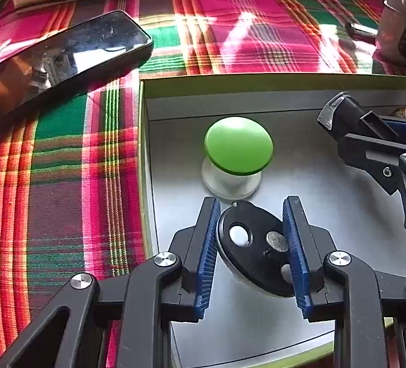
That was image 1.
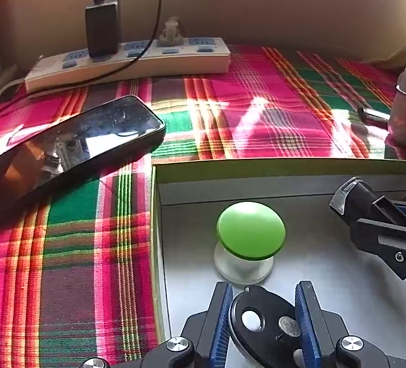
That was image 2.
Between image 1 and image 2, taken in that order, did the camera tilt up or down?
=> Up
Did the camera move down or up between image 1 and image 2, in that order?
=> Up
